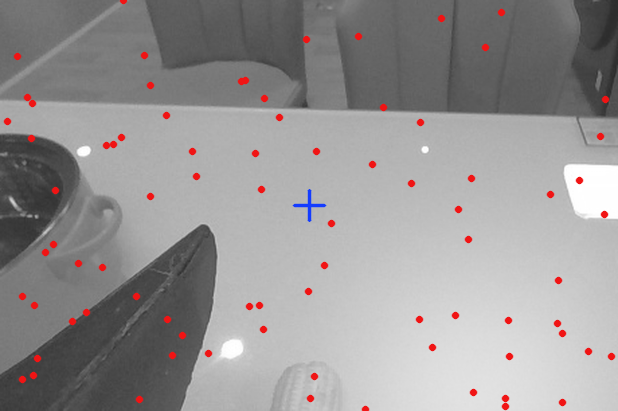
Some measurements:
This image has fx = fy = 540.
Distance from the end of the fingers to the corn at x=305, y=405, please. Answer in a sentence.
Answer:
The gap from the gripper tips to the corn at x=305, y=405 is around 33.4 cm.
